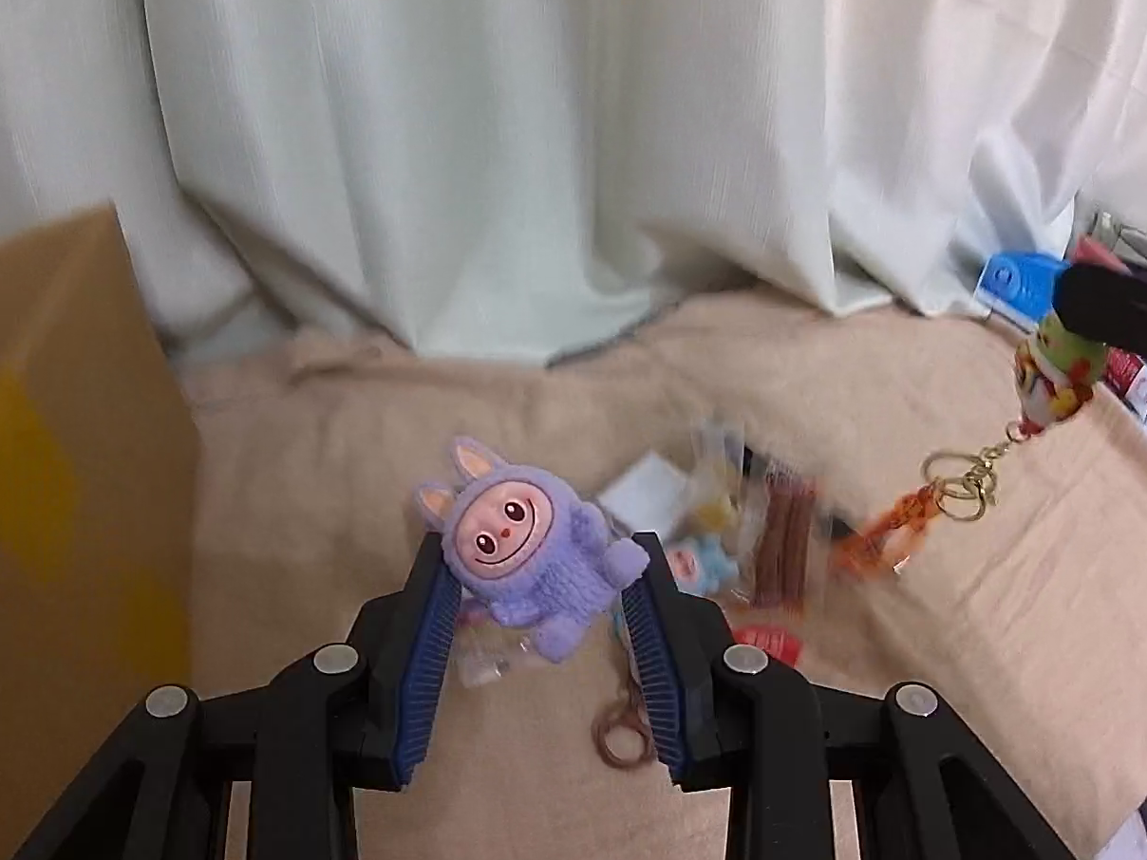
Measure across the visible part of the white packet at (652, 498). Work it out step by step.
True size ≈ 3.6 cm
Endpoints: (623, 472), (677, 519)
Apparent size = sqrt((677 - 623)^2 + (519 - 472)^2) = 72 px
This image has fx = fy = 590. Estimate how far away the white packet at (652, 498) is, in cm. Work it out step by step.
Distance = focal length * true size / apparent size = 590 * 3.6 / 72 = 29.5 cm
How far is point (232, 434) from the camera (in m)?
0.334
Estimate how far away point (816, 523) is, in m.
0.285
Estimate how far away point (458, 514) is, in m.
0.105
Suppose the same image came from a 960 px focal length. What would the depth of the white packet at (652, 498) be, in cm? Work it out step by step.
Distance = focal length * true size / apparent size = 960 * 3.6 / 72 = 48.0 cm
